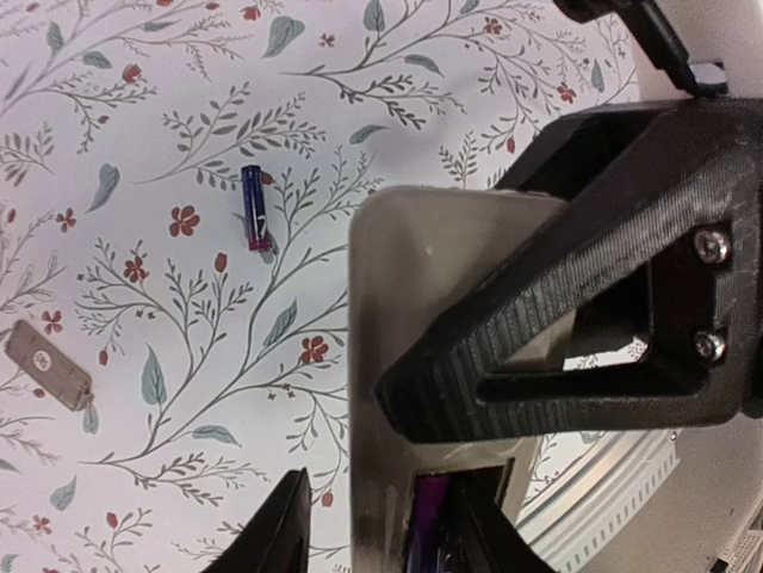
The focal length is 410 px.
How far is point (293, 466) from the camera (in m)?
0.209
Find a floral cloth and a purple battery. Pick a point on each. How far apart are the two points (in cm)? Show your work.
Floral cloth: pixel (138, 104), depth ≈ 18.1 cm
Purple battery: pixel (250, 173), depth ≈ 19.3 cm
Offset across the image ≈ 7.8 cm
Depth offset = 19.3 - 18.1 = 1.2 cm
Straight-line distance = √(offset across the image² + depth offset²) = √(7.8² + 1.2²) = 7.9 cm
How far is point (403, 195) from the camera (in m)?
0.068
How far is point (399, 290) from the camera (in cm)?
7.0
